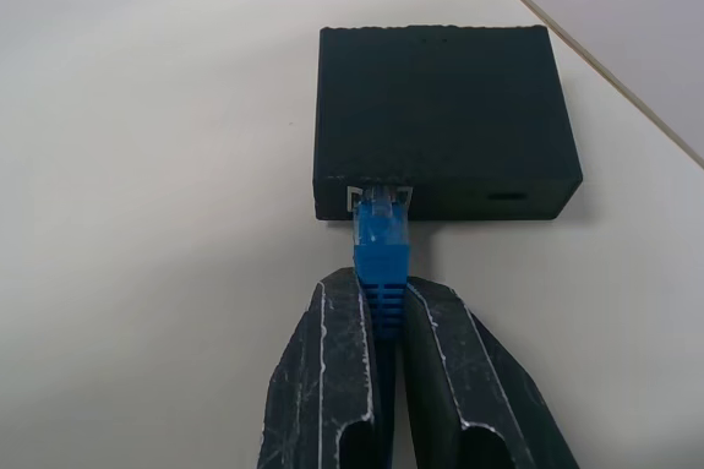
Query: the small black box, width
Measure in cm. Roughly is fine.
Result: 5
